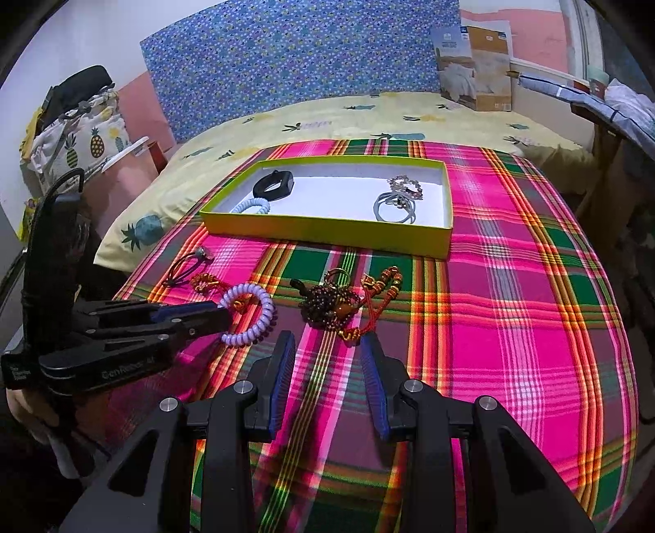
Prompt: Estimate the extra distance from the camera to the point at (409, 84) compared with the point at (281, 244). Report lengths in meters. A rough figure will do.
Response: Around 0.92 m.

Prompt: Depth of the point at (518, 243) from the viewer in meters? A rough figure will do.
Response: Around 0.20 m.

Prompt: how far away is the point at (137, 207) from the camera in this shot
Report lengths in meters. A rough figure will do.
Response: Around 0.62 m.

